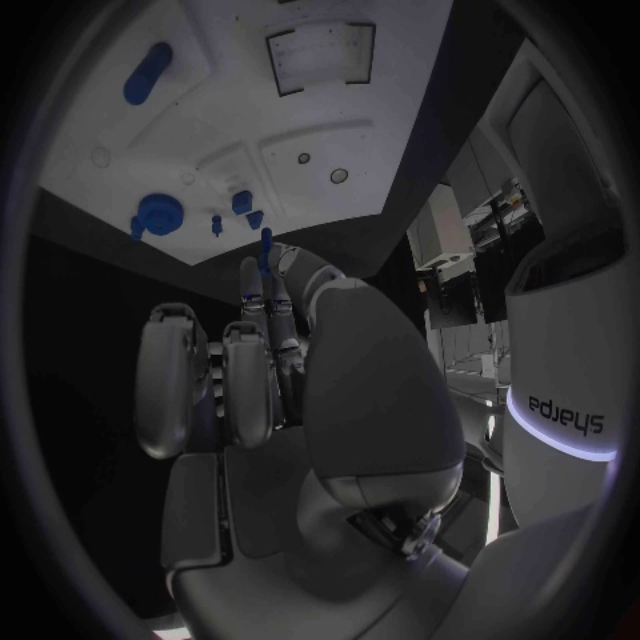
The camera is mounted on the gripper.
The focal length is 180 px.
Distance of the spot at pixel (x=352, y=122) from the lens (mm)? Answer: 130 mm
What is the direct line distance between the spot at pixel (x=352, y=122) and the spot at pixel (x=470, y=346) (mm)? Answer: 4361 mm
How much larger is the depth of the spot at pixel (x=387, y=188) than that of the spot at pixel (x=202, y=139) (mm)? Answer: 123 mm
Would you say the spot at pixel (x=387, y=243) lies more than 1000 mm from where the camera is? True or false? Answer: false
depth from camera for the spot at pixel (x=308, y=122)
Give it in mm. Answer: 127 mm
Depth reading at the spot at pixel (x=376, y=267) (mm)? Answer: 600 mm
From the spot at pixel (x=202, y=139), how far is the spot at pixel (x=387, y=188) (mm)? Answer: 247 mm
